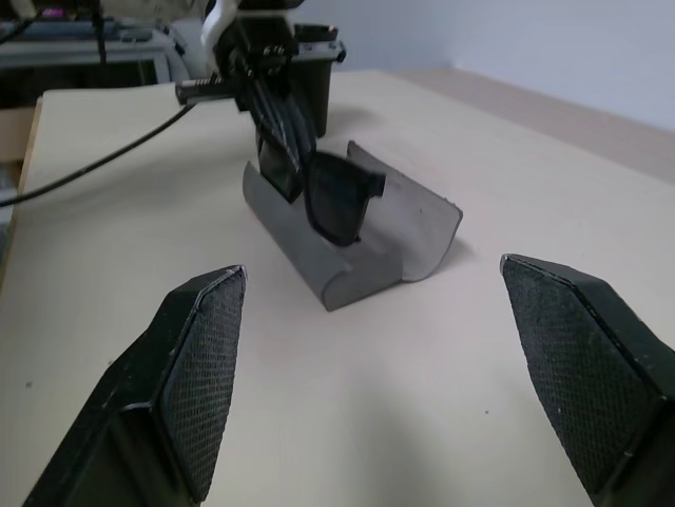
Query: dist the point at x=245, y=188 to the point at x=159, y=355? In inches, please. Answer in JSON.
Result: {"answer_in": 11.1}
Query: distance camera the point at x=165, y=313
In inches, please. Answer in JSON.
Result: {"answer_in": 2.8}
Query: Find the distance between the point at x=245, y=188 and the camera. In inches, please. Answer in JSON.
Result: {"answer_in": 13.1}
Query: Which has the larger distance to the camera, the point at x=41, y=117 or the point at x=398, y=370? Answer in JSON.
Result: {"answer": "point at x=41, y=117"}
Query: How far off is the point at x=245, y=90 from whoever took this picture? In inches, please. Answer in JSON.
Result: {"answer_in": 10.1}
Query: Find the depth of the point at x=206, y=378. In inches, please. Answer in JSON.
Result: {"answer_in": 2.9}
Query: Can you tell how far the point at x=159, y=355 is from the camera? In inches, please. Answer in JSON.
Result: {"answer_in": 2.5}
